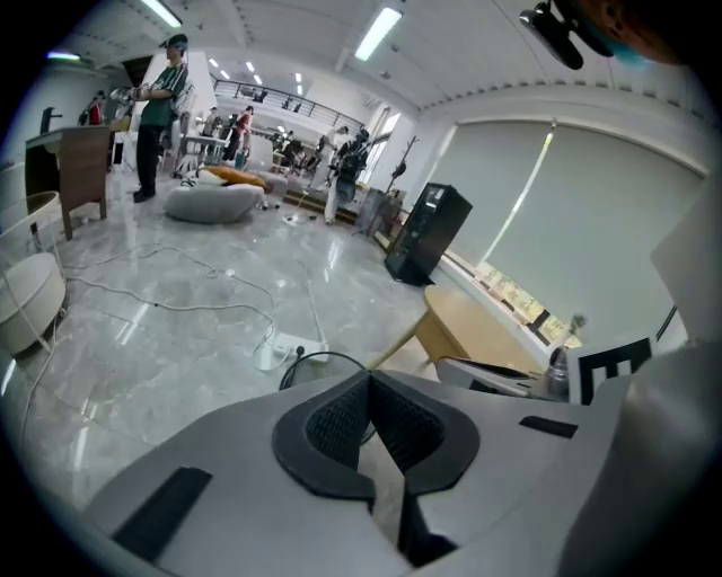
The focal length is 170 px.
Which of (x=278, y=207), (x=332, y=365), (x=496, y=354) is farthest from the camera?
(x=278, y=207)

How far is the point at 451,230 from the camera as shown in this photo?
154.3 centimetres

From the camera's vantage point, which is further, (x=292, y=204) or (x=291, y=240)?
(x=292, y=204)

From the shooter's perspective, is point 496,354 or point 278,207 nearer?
point 496,354

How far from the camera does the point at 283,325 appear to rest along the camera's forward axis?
2.376ft

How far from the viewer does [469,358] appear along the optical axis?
0.319 meters

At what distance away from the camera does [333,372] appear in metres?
0.642

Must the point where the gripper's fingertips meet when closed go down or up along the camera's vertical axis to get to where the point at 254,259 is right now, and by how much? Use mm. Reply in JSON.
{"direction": "up", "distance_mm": 239}

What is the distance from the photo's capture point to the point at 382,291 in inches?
56.38

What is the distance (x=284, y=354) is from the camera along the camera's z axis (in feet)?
1.927

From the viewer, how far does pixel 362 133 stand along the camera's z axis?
82.97 inches

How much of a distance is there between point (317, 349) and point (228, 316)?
0.418m

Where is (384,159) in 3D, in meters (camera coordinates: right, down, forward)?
(0.459, -3.319, 3.783)

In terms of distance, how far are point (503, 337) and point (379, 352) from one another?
0.570m

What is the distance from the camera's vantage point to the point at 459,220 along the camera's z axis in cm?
149.2

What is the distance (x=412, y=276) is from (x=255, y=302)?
1.466m

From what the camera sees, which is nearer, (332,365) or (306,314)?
(332,365)

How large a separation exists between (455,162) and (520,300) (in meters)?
2.186

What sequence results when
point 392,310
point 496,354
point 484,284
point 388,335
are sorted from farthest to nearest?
point 484,284, point 392,310, point 388,335, point 496,354

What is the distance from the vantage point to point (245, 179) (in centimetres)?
111.4

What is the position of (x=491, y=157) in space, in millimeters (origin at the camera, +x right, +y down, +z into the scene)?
(1592, -1668, 1557)

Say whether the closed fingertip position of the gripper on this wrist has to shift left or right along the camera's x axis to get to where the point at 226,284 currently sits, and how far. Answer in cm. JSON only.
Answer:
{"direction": "left", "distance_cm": 73.2}

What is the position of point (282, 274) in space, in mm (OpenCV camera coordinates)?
(-534, -85, 1022)

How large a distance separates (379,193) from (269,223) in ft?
5.803

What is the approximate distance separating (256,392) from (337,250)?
4.909 ft

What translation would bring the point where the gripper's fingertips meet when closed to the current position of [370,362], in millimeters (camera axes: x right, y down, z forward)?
(12, 302, 659)

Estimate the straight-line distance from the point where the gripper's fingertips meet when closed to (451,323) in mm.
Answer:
378
